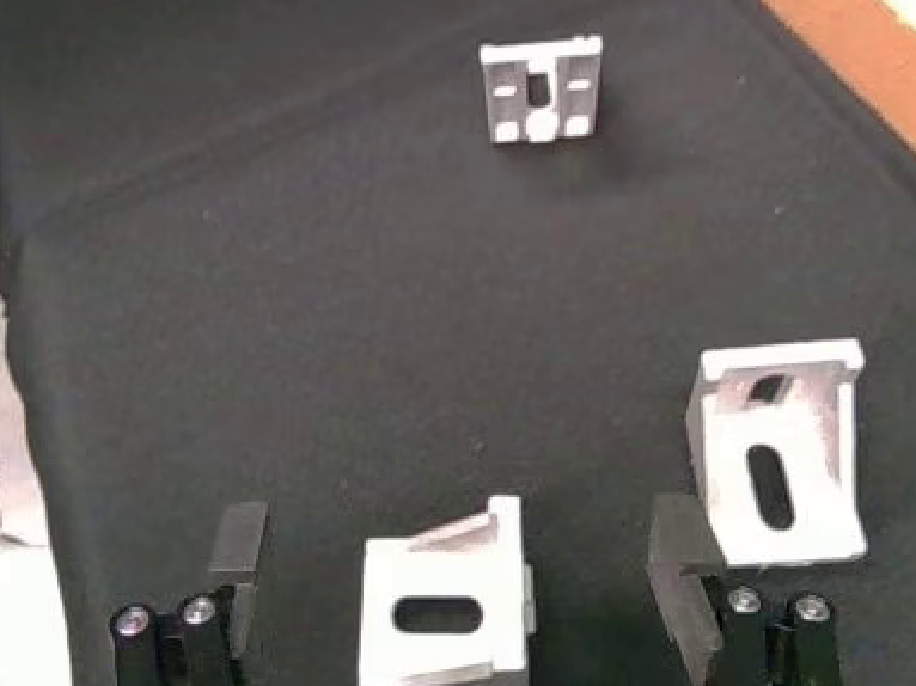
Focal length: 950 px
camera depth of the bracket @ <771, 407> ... 23.6 centimetres.
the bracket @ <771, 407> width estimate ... 3.7 centimetres.
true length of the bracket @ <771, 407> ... 5.4 centimetres.
